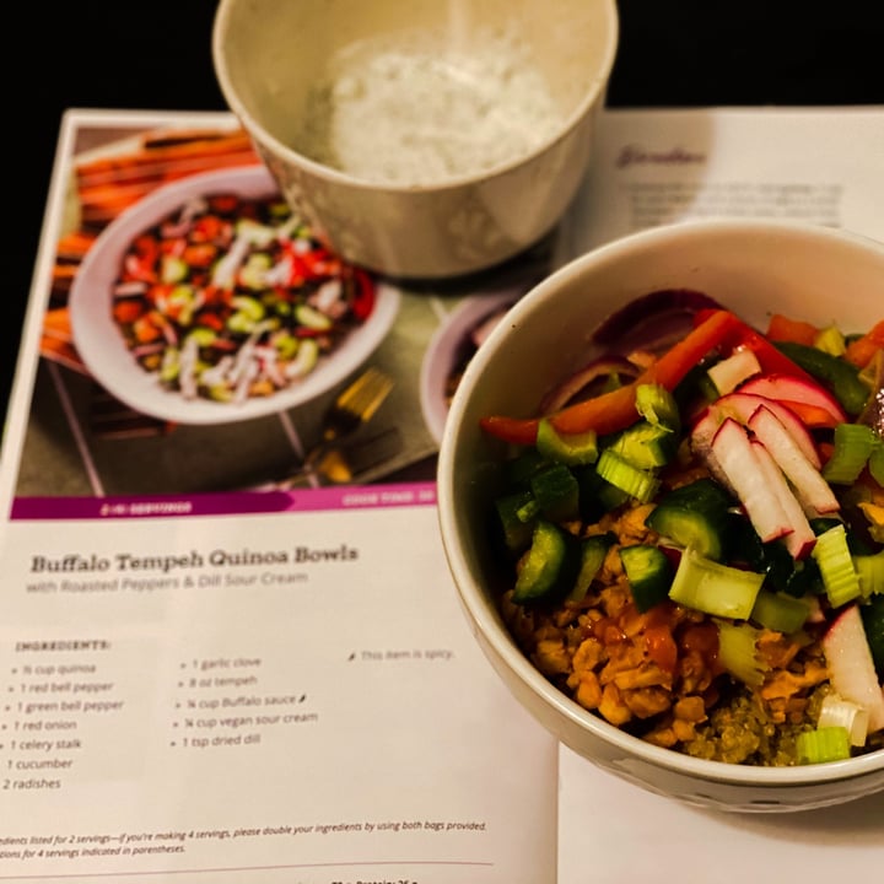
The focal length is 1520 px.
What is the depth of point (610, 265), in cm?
46.8
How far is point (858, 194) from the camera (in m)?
0.56
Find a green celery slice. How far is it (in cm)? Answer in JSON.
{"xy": [715, 587], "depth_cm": 41.7}
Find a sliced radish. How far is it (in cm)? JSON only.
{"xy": [749, 480], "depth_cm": 42.8}
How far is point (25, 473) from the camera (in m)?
0.52
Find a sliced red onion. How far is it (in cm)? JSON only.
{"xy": [652, 321], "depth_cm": 48.4}
